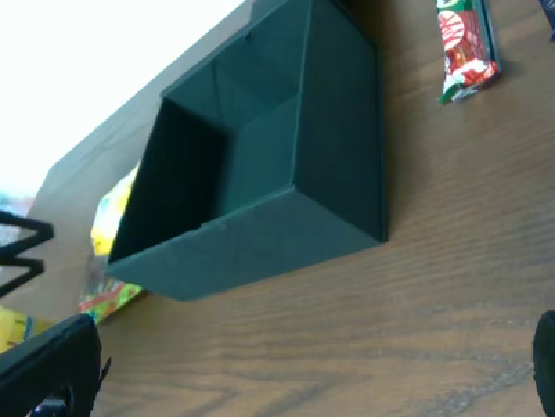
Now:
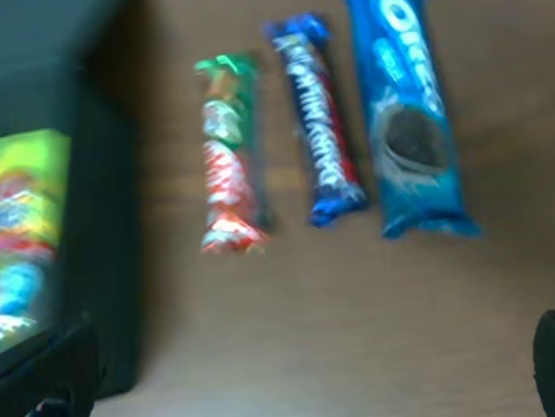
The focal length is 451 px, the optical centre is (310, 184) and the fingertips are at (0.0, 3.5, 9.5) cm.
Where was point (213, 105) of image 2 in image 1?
out of view
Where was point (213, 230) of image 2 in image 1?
[449, 78]
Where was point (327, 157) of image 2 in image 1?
out of view
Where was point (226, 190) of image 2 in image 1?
[456, 39]
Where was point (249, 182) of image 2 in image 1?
[479, 34]
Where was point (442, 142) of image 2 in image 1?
out of view
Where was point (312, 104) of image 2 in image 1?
out of view
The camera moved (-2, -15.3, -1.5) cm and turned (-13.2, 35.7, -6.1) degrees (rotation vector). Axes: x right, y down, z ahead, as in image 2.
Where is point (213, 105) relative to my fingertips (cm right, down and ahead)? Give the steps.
Match in image 1: out of view, so can't triangulate
Estimated depth ≈ 28.5 cm
Right of the camera = (x - centre x) × depth / focal length = (213 - 310) × 28.5 / 451 = -6.1 cm
Down from the camera = (y - centre y) × depth / focal length = (105 - 184) × 28.5 / 451 = -5.0 cm
From the fingertips = (right, down, depth) - fingertips = (-6.1, -5.0, 28.5) - (0.0, 3.5, 9.5) = (-6.1, -8.5, 19.0) cm
Would closing now pinch that exact spot? no
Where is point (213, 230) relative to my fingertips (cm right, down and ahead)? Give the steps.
Match in image 1: (449, 78)
Lens distortion: small
Corrected for the turn = (449, 78) rotated by (13.2, -35.7, 6.1) degrees = (175, -42)
Shift in y = -42 - 230 = -272 px
Pixels from centre = -42 - 184 = -226 px
Depth = (focal length × move down - pixels from centre × move ahead) / shift = (451 × (-15.3) - (-226) × (-1.5)) / (-272) = (-6900.3 - 339) / (-272) = -7239.3 / (-272) = 26.6 cm
Right of the camera = (x - centre x) × depth / focal length = (213 - 310) × 26.6 / 451 = -5.7 cm
Down from the camera = (y - centre y) × depth / focal length = (230 - 184) × 26.6 / 451 = 2.7 cm
From the fingertips = (right, down, depth) - fingertips = (-5.7, 2.7, 26.6) - (0.0, 3.5, 9.5) = (-5.7, -0.8, 17.1) cm
Would closing now pinch that exact spot? no
